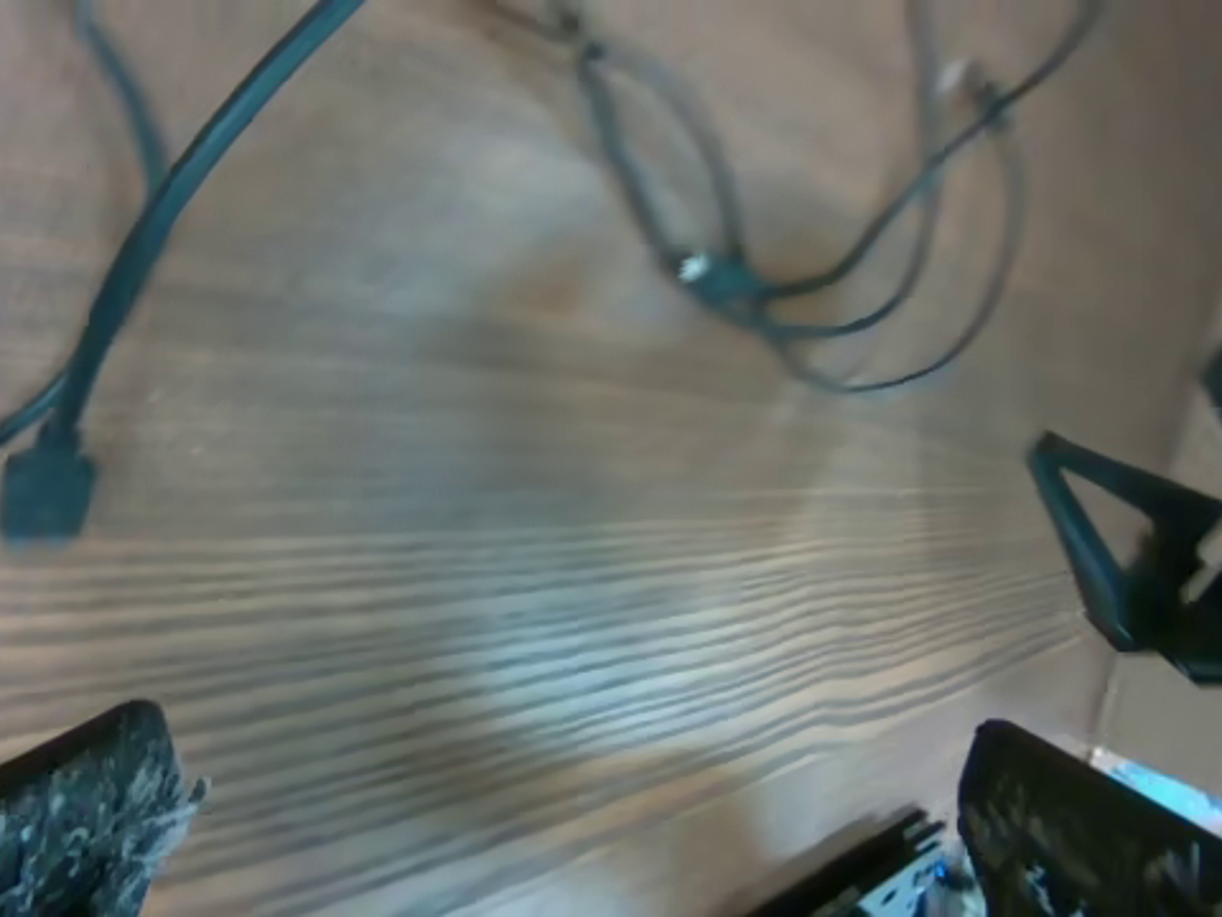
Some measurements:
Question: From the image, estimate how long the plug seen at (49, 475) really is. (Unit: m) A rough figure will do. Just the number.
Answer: 0.02

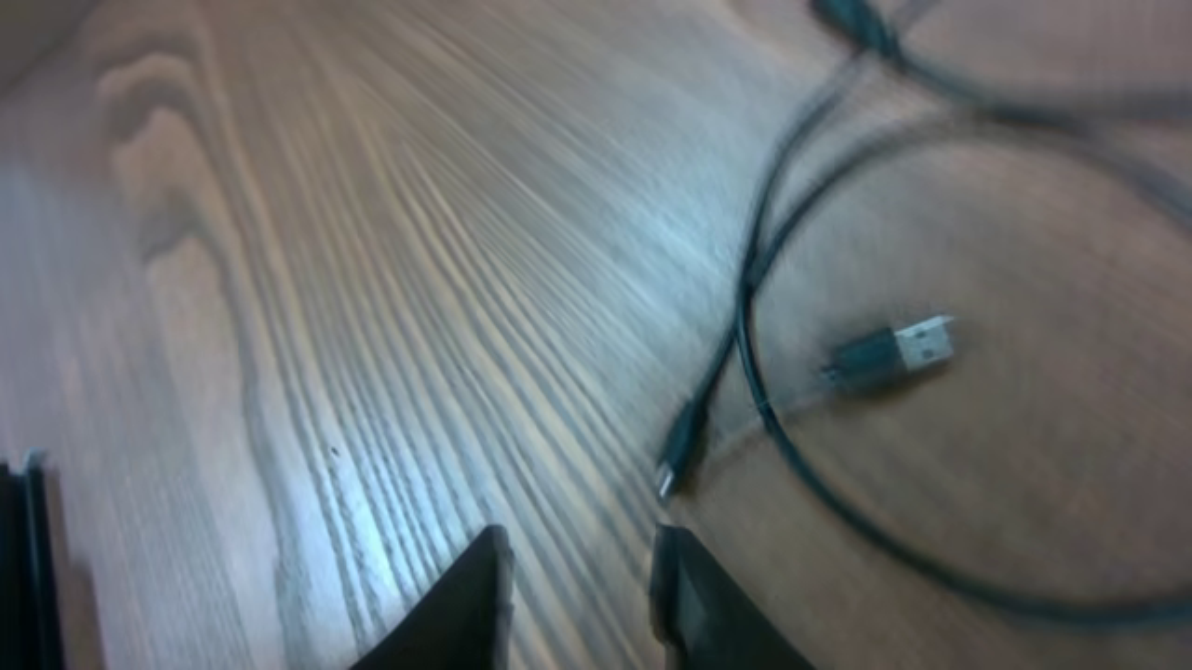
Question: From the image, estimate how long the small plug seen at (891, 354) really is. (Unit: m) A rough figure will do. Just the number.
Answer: 0.03

